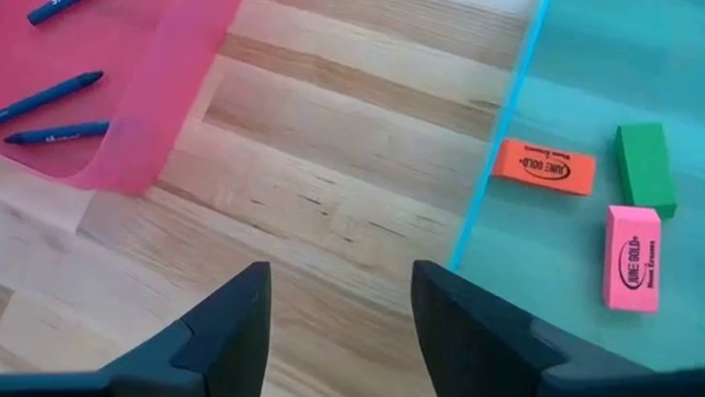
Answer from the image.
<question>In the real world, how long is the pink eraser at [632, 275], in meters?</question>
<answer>roughly 0.049 m</answer>
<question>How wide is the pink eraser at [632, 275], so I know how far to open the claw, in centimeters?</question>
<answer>roughly 2.3 cm</answer>
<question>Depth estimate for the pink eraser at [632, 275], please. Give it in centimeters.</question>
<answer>roughly 21.2 cm</answer>
